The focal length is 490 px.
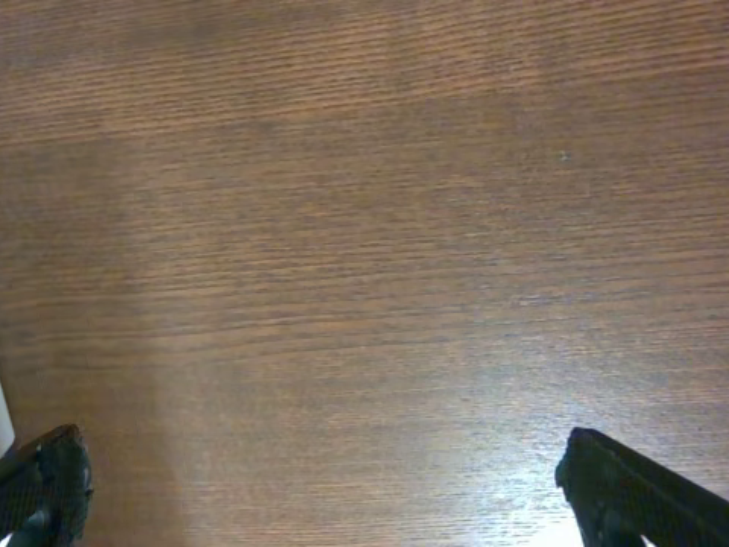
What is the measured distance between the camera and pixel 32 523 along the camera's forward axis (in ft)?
0.253

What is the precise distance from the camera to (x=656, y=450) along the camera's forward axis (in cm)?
23.1

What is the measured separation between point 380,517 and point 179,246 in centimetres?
15.7

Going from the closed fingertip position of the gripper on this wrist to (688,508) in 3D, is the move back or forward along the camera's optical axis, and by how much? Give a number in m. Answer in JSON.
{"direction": "back", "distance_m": 0.027}

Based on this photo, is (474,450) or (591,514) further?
(474,450)

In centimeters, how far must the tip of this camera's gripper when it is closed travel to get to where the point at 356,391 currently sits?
13.2

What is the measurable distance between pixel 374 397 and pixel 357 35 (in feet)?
0.513

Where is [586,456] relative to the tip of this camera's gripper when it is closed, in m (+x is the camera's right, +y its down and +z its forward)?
(0.047, -0.002, -0.004)

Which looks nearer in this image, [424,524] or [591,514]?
[591,514]

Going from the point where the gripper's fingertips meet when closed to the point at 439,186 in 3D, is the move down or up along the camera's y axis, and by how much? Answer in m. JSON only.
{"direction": "up", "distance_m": 0.072}

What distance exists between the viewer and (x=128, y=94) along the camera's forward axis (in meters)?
0.205

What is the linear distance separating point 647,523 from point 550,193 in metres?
0.160

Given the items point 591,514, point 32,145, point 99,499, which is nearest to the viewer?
point 591,514

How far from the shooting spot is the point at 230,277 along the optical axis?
217 millimetres

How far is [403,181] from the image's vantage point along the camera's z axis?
0.696 feet

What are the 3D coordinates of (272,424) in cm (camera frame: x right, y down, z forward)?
(-4.3, 7.0, 22.7)

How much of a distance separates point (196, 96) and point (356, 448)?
0.568 feet

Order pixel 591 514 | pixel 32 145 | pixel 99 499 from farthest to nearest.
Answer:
pixel 99 499 → pixel 32 145 → pixel 591 514

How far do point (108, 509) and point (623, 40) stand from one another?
1.027ft

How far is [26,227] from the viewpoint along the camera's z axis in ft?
0.697

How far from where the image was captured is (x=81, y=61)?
0.203 m

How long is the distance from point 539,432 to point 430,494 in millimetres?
58

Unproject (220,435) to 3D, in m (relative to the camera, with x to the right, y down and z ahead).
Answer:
(-0.068, 0.076, 0.227)

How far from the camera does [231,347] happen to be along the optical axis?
22.1 centimetres

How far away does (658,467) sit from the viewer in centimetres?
7.8

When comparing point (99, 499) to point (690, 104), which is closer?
point (690, 104)

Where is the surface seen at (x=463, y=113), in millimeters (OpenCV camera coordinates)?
(41, -67, 208)
